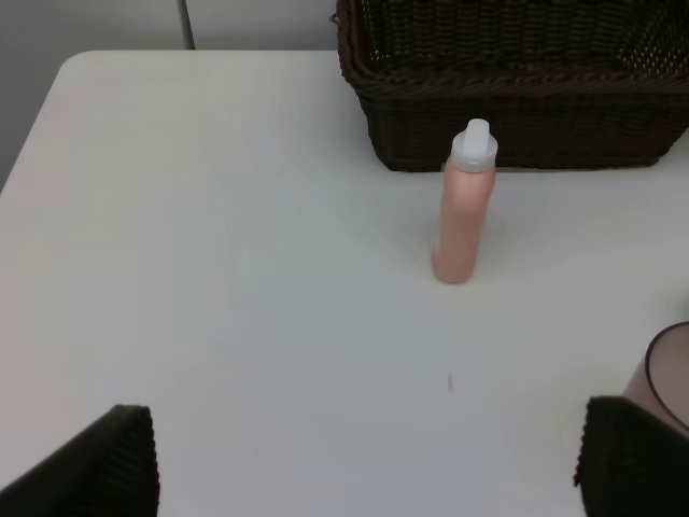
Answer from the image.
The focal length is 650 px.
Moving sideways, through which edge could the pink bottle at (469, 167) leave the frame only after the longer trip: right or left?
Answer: Left
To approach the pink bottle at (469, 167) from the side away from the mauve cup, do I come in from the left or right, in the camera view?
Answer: Left
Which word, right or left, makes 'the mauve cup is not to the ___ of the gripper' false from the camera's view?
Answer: Right
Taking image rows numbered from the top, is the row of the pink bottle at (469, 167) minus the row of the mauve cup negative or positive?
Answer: Negative
